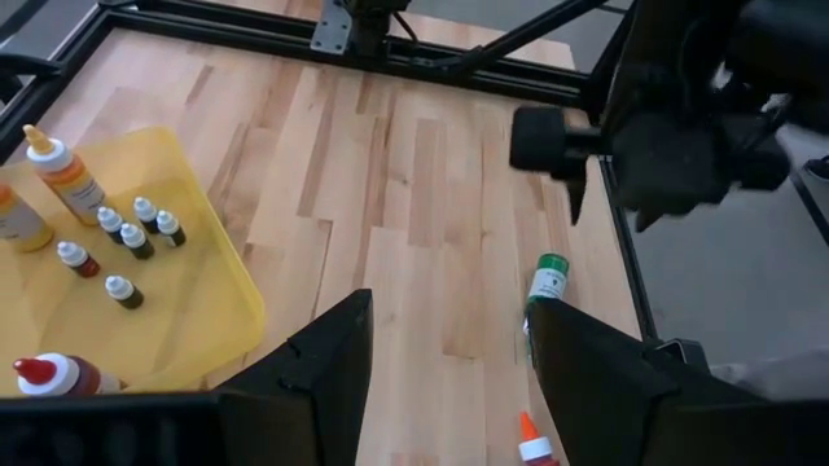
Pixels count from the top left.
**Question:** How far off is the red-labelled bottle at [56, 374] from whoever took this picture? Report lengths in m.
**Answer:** 0.27

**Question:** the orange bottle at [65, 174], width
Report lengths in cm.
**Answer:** 4

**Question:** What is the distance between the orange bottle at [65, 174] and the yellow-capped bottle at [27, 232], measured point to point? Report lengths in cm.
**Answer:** 7

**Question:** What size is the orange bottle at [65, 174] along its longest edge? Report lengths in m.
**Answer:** 0.10

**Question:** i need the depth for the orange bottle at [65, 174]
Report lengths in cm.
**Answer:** 37

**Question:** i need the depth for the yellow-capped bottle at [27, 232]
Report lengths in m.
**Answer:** 0.39

